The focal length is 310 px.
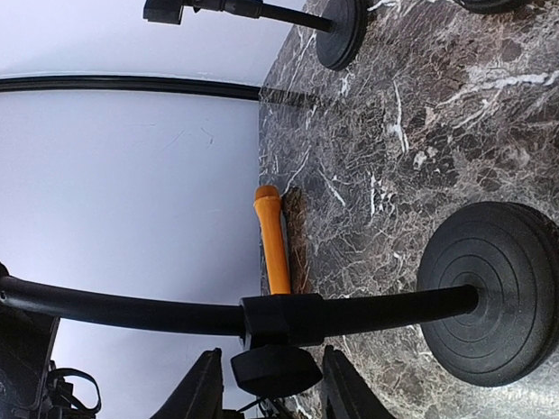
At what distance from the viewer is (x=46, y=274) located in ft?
1.831

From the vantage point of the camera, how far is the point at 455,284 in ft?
0.530

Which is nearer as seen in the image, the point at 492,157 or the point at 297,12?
the point at 492,157

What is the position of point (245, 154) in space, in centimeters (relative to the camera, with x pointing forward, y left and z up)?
(76.9, 8.5, 13.9)

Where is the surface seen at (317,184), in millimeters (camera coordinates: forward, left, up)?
(410, -51, 34)

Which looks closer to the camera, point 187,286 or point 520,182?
point 520,182

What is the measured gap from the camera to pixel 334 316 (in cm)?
11.5

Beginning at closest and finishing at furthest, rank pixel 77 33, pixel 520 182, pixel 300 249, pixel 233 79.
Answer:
pixel 520 182
pixel 300 249
pixel 77 33
pixel 233 79

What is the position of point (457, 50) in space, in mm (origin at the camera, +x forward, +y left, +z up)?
(179, -130, 115)

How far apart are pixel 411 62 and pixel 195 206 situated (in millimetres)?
580

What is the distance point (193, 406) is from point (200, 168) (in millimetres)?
702

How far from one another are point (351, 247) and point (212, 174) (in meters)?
0.491

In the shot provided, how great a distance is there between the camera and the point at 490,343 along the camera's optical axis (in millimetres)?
132

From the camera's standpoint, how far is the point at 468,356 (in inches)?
5.69

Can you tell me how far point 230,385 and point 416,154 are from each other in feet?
2.160

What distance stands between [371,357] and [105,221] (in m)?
0.618

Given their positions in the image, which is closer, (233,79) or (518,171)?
(518,171)

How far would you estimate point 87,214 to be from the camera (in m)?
0.620

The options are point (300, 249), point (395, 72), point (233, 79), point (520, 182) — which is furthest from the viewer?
point (233, 79)

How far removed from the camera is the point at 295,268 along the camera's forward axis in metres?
0.473

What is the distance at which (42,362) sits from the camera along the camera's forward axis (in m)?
0.124

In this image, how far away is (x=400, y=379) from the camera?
22.2 centimetres

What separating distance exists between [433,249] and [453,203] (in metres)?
0.036
